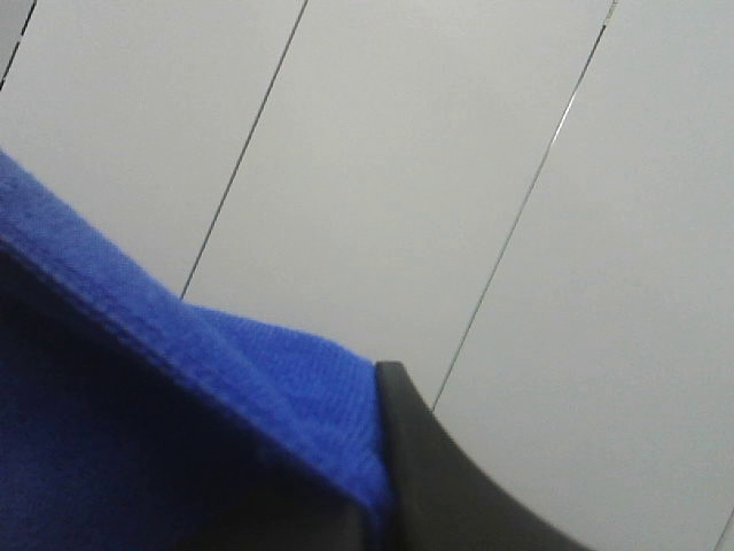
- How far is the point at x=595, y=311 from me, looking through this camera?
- 0.732 metres
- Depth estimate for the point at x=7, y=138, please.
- 0.796 metres
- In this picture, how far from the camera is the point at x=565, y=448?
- 0.740 metres
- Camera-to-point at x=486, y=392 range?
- 0.747 metres
